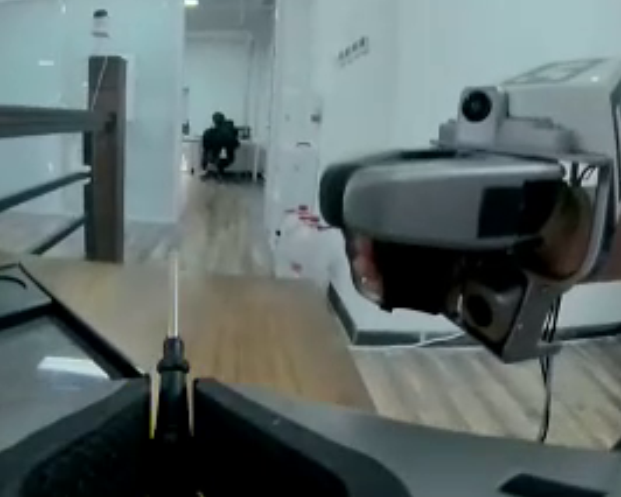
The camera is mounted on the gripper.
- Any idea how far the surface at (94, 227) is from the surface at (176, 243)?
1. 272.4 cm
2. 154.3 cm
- 2
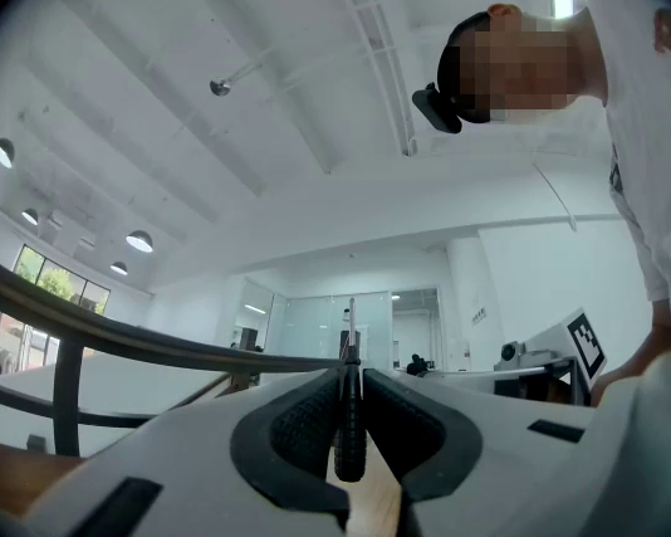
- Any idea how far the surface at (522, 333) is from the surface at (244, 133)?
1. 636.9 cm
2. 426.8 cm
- 2
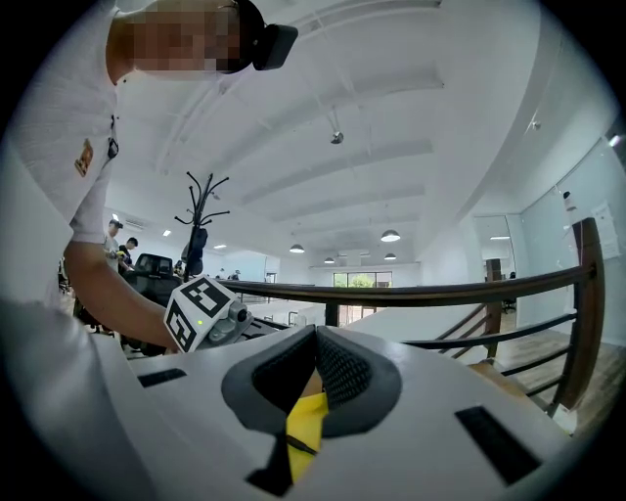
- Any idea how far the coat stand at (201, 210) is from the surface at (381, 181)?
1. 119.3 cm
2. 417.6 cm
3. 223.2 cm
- 2
